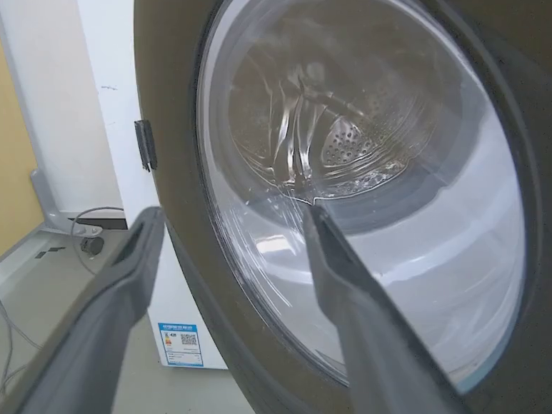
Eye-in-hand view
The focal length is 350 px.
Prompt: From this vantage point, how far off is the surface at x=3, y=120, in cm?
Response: 85.5 cm

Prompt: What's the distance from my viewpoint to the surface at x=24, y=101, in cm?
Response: 91.7 cm

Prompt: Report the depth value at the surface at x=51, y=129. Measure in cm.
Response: 96.2 cm

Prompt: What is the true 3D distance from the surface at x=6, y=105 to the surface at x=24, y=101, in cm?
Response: 6.5 cm

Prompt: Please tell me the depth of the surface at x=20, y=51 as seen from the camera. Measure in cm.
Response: 85.3 cm

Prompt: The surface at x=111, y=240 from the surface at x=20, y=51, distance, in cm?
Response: 59.2 cm

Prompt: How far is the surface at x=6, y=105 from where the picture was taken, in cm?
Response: 86.0 cm

